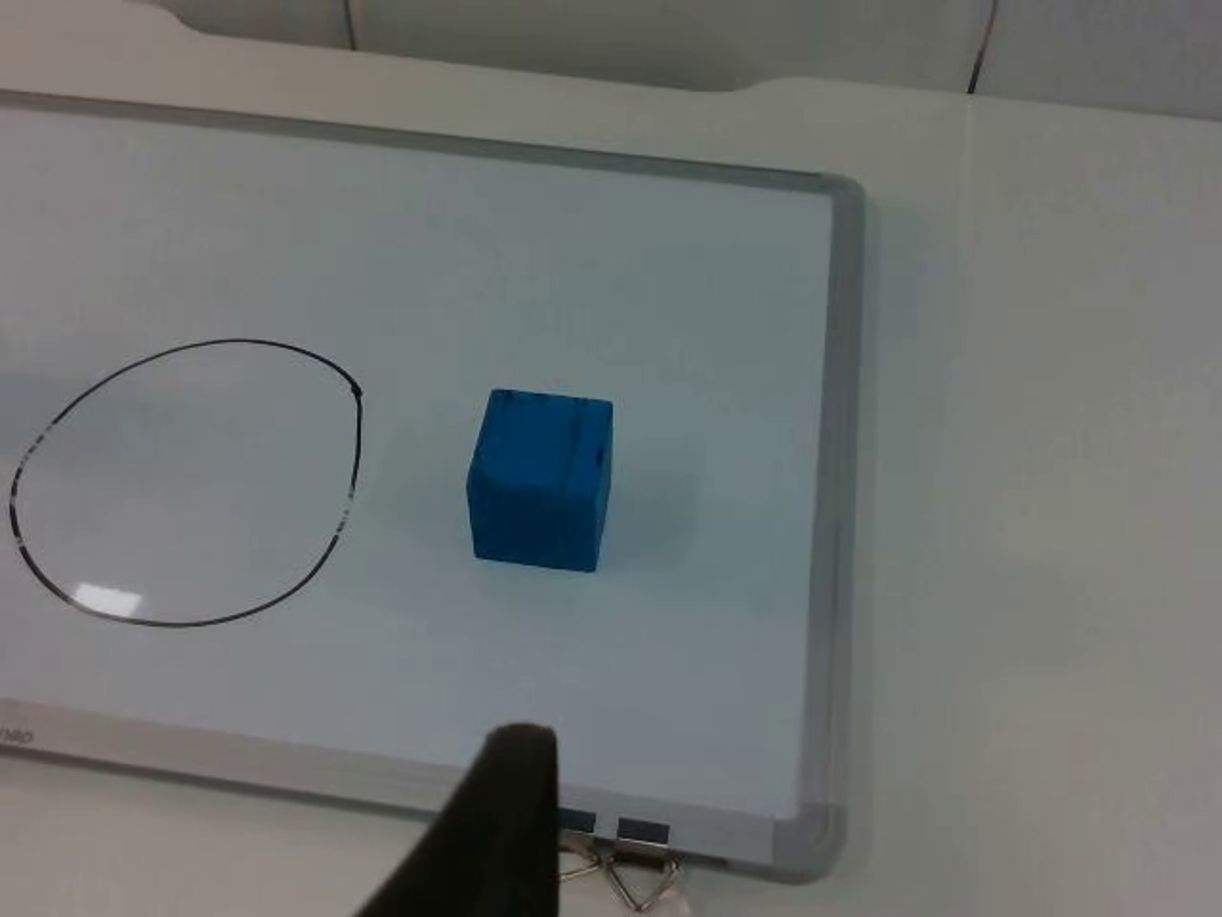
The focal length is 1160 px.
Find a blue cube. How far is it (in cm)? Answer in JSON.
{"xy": [541, 467], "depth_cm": 43.8}
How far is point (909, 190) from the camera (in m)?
0.645
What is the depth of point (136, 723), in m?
0.428
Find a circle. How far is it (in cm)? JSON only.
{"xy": [184, 497], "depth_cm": 49.4}
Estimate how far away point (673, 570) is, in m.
0.471
